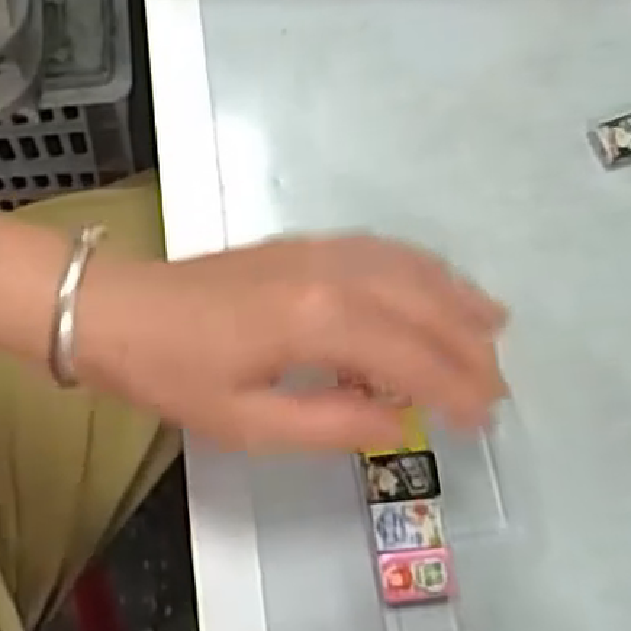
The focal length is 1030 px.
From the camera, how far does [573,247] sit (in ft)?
1.45

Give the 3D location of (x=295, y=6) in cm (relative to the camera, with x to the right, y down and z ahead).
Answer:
(-0.9, -14.0, 45.8)

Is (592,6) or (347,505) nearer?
(347,505)

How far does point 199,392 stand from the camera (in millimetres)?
331

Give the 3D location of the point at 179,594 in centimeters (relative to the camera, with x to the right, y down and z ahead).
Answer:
(-13.1, 25.8, 98.3)

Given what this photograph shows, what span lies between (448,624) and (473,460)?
0.06m

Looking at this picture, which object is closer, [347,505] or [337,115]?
[347,505]

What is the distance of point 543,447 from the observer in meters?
0.42

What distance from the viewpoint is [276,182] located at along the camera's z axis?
1.436 feet

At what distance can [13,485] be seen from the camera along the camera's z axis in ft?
1.56

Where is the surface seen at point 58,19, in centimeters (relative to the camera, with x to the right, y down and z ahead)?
(-18.1, -20.9, 69.5)

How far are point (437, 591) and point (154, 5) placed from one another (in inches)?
10.65

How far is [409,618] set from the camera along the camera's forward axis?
0.40m

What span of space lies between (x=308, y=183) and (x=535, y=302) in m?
0.10

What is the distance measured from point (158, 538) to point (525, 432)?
64.5cm

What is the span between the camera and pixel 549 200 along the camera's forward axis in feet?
1.47

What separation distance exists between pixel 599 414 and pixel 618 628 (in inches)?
3.06

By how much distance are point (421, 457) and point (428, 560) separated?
0.04 m

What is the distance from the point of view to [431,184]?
17.43 inches

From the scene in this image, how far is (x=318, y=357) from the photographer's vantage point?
327 millimetres
